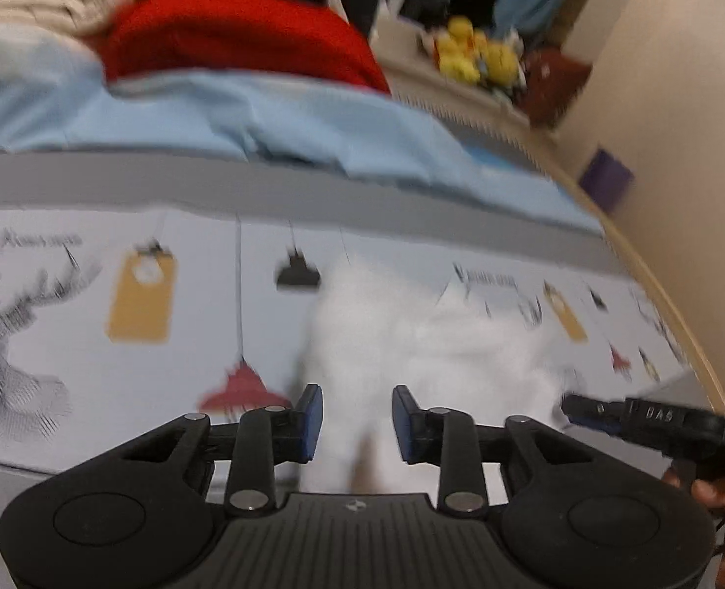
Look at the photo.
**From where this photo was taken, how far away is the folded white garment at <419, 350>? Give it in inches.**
approx. 15.2 inches

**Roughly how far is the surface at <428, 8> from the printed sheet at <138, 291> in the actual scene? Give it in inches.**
approx. 83.6 inches

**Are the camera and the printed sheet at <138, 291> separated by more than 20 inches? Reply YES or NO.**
NO

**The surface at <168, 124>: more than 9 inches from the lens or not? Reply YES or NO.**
YES

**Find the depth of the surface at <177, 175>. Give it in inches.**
approx. 18.0 inches

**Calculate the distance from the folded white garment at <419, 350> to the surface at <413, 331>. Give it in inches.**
approx. 1.0 inches

